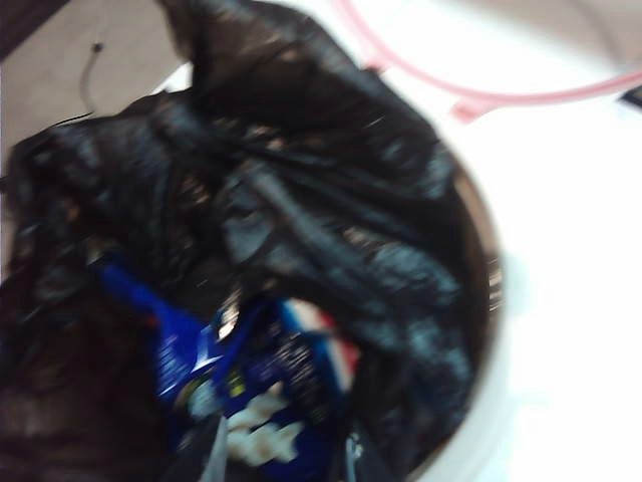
Say which is nearer to the lens: pixel (67, 162) or pixel (152, 54). Answer: pixel (67, 162)
How far back from the lens is pixel (263, 275)? Round it. Answer: 15cm
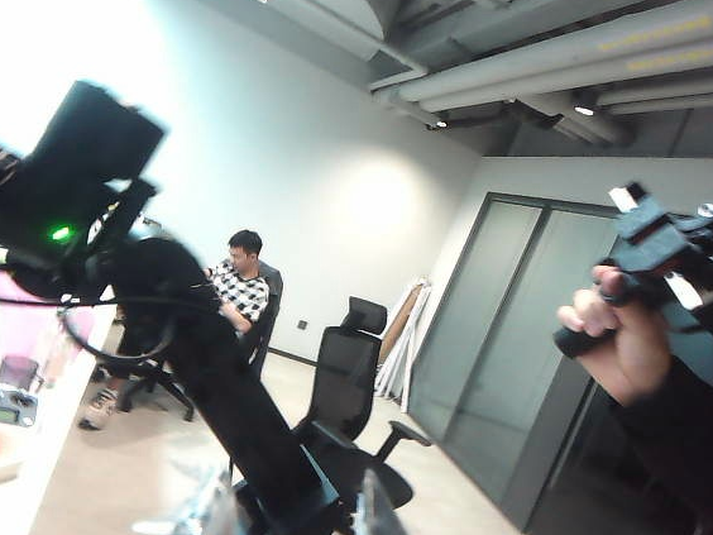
Say which is nearer to the lens: pixel (211, 70) or pixel (311, 354). Answer: pixel (211, 70)
How far back from the lens is pixel (105, 471)? Round it. Answer: 257cm
